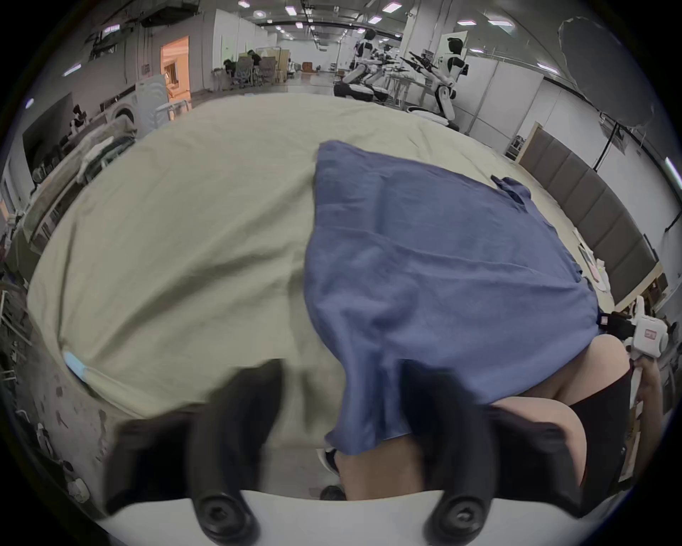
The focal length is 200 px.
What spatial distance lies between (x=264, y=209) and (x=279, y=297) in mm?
97

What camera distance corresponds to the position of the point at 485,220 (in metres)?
0.258

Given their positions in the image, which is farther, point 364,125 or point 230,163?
point 364,125

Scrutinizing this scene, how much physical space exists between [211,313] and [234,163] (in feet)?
0.733

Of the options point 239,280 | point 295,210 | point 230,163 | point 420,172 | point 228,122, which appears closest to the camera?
point 239,280

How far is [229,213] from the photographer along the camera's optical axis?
0.575 ft

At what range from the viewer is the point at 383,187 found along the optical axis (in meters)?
0.234

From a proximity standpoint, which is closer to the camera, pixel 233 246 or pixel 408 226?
pixel 233 246

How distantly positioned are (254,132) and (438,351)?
0.459 meters

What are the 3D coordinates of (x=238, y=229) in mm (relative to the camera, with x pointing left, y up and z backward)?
(93, 41, -166)

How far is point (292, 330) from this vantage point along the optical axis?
130 millimetres

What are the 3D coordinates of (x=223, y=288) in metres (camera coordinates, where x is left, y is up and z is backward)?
(0.089, -0.011, -0.136)

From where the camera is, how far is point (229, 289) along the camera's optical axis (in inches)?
5.38

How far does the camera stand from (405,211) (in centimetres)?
22.3

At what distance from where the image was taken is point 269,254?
0.159 m

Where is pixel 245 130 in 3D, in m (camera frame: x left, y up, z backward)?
(0.200, 0.300, -0.322)

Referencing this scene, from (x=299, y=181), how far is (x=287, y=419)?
0.233 metres

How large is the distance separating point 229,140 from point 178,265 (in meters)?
0.292

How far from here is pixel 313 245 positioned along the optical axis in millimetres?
164

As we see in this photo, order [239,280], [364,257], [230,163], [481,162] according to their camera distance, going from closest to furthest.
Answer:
[239,280]
[364,257]
[230,163]
[481,162]

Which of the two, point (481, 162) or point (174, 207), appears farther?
point (481, 162)

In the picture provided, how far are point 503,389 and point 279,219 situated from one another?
27.7 cm

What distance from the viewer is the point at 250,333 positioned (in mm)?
124
